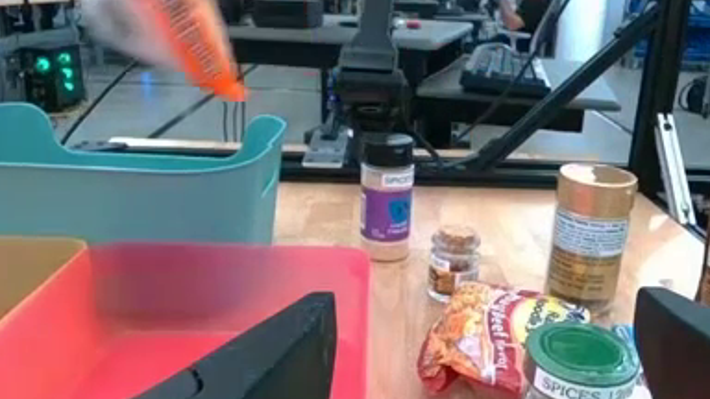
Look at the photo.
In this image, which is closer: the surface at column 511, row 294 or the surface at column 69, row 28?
The surface at column 511, row 294

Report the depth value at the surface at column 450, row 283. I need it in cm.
Approx. 47.7 centimeters

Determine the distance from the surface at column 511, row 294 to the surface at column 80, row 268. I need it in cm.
Approx. 28.0 centimeters

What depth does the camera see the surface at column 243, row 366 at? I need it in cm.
Approx. 7.6 centimeters

